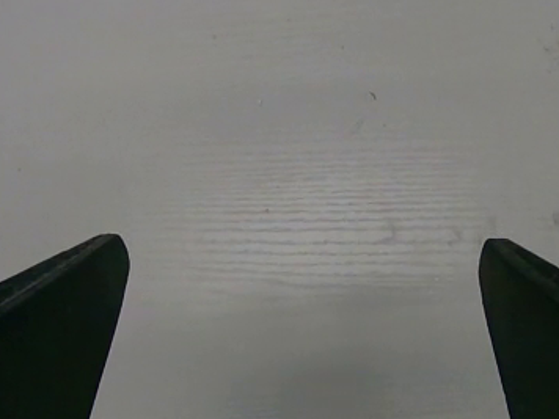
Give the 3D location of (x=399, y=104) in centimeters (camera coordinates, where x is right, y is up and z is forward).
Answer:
(5.7, 5.0, 28.4)

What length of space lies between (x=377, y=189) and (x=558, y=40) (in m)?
0.114

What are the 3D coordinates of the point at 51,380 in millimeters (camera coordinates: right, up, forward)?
(-41, -31, 115)

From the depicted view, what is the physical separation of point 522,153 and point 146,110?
17.8 cm

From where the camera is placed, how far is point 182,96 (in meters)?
0.294

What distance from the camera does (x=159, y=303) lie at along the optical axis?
0.931 feet

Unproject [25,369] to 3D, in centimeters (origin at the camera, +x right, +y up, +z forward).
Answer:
(-4.2, -2.7, 10.7)

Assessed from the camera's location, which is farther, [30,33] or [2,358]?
[30,33]

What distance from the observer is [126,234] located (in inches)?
11.38

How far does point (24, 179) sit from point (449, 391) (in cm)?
21.8

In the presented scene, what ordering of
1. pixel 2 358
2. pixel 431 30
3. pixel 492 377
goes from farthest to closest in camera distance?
1. pixel 431 30
2. pixel 492 377
3. pixel 2 358

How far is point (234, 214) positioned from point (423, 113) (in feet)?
0.327

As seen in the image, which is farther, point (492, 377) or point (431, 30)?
point (431, 30)

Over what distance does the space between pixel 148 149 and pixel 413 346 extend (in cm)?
15.1

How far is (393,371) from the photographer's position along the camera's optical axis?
271mm

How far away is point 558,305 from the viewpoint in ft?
0.322

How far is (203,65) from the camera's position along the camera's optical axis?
0.969 ft

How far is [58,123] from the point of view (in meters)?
0.298

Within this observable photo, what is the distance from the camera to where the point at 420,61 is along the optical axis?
0.286m

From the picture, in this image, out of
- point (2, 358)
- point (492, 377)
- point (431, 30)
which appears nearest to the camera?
point (2, 358)

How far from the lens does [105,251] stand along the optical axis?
142mm

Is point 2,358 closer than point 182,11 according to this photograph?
Yes

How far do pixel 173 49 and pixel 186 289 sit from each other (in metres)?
0.115
